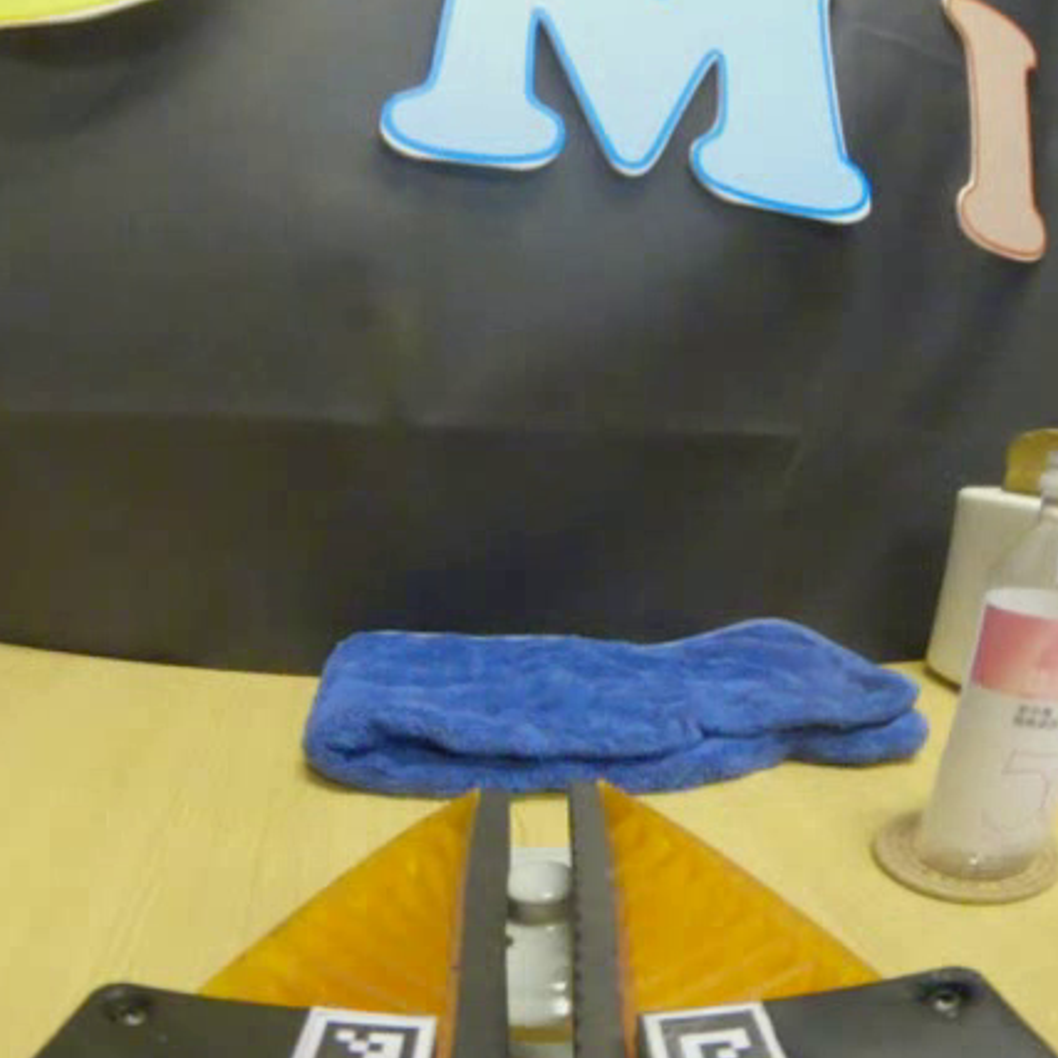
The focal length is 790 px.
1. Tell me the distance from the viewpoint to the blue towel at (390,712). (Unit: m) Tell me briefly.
Relative to the camera, the blue towel at (390,712) sits at a depth of 0.369 m.
